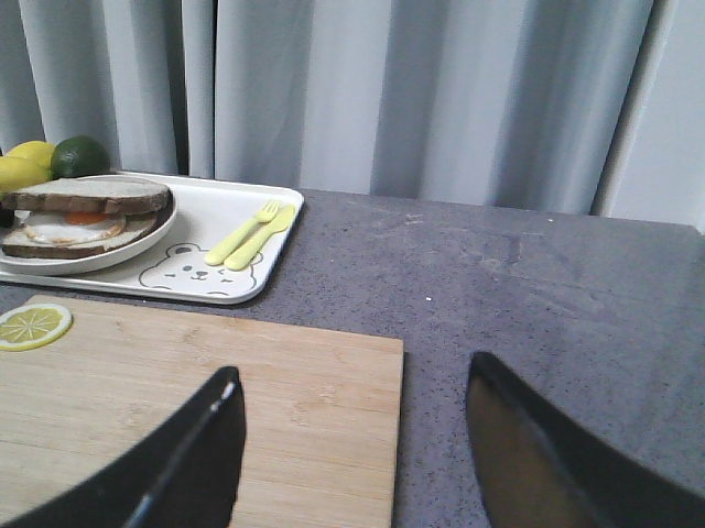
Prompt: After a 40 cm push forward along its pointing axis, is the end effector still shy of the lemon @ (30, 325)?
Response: no

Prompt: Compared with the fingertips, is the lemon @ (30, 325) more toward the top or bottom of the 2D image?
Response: top

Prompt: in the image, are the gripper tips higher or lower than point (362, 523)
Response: higher

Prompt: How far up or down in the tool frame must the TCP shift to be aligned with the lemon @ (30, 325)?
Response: down: 13.8 cm

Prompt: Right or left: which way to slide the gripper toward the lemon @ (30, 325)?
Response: left

